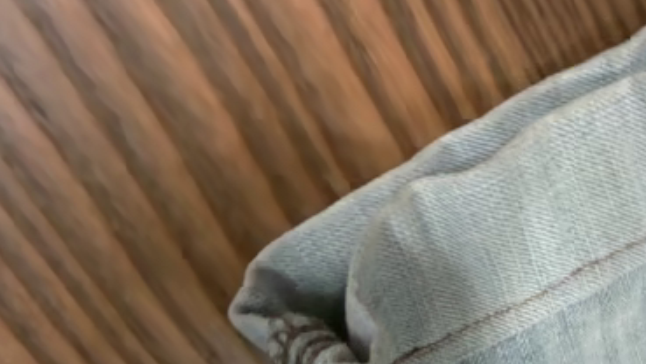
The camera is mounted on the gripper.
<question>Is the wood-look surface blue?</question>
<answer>No, it's brown.</answer>
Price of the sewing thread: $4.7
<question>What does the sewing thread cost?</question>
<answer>The sewing thread costs $4.7.</answer>
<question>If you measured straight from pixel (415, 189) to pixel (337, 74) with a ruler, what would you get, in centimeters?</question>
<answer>Approximately 2.1 cm</answer>
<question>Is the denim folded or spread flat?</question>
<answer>The denim is folded.</answer>
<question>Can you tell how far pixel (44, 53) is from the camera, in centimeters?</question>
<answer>Approximately 8.1 cm</answer>
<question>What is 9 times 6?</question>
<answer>9 times 6 is 54.</answer>
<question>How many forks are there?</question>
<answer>None.</answer>
